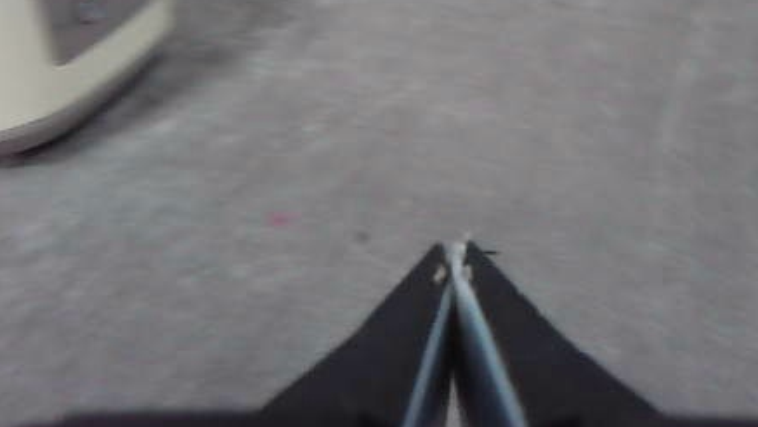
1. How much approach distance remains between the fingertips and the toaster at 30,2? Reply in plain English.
Only counting the approach direction, the toaster at 30,2 is forward of the fingertip plane by 21.6cm.
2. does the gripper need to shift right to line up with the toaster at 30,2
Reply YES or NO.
NO
